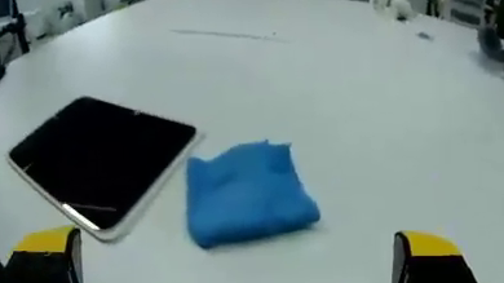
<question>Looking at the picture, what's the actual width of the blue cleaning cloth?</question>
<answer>Approx. 9.5 cm</answer>
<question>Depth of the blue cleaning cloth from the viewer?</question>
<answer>Approx. 20.4 cm</answer>
